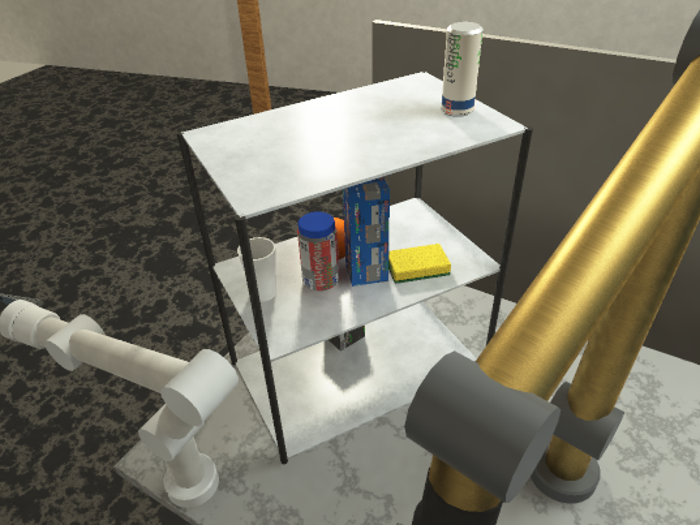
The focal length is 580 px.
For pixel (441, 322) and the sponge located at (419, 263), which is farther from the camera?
pixel (441, 322)
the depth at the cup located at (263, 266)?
0.977 m
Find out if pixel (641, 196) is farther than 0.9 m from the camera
no
